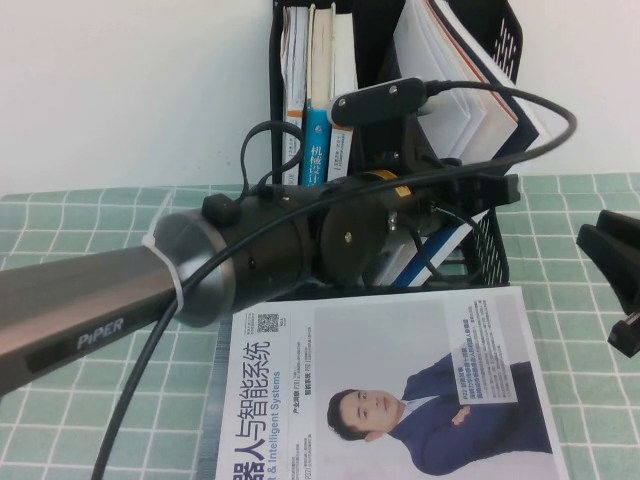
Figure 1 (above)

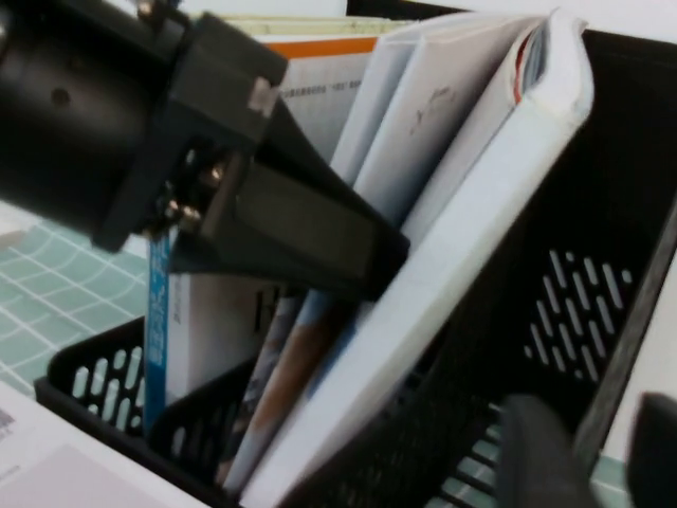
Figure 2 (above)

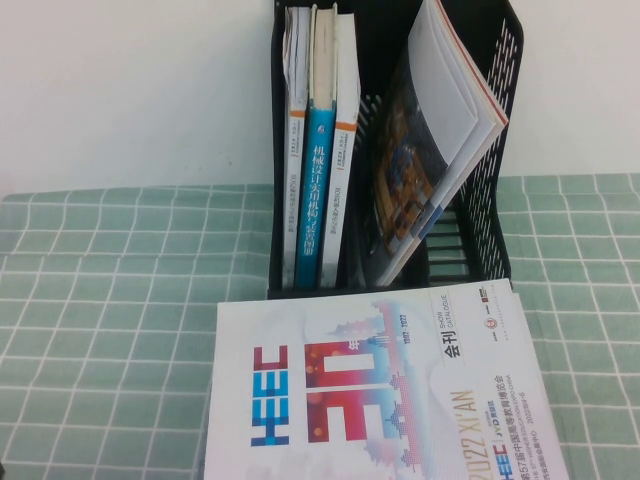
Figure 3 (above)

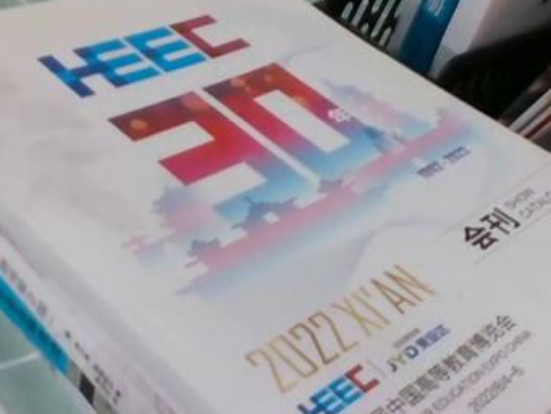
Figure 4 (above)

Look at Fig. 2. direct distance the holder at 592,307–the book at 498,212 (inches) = 9.4
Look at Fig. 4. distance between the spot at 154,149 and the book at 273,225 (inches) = 2.4
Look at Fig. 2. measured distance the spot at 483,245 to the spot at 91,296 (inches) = 21.2
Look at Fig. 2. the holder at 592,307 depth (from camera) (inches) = 16.0
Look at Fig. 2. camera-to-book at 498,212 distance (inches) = 8.0
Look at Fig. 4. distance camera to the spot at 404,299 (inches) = 13.3
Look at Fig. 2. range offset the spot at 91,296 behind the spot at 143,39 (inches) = 18.9
